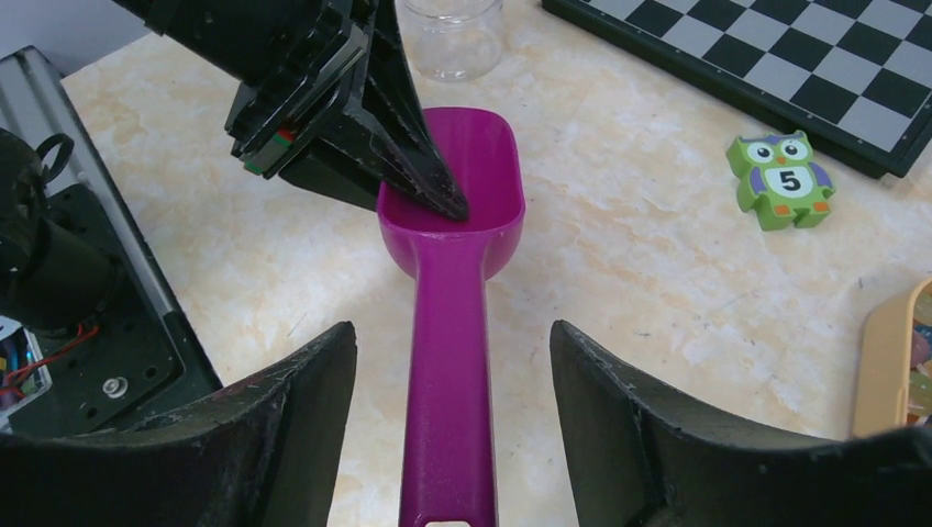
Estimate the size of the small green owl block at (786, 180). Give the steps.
Physical size ~ 5.7 cm
Endpoints: (738, 186), (827, 176)
Size in pixels = sqrt((827 - 738)**2 + (186 - 176)**2) = 90 px
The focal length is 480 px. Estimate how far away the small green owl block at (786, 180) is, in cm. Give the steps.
Distance from the camera = focal length * physical size / size in pixels = 480 * 5.7 / 90 = 30.4 cm
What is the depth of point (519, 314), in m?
0.31
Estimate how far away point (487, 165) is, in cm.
23.8
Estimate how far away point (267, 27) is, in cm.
16.7
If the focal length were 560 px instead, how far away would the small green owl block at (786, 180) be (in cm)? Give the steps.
Distance from the camera = focal length * physical size / size in pixels = 560 * 5.7 / 90 = 35.5 cm
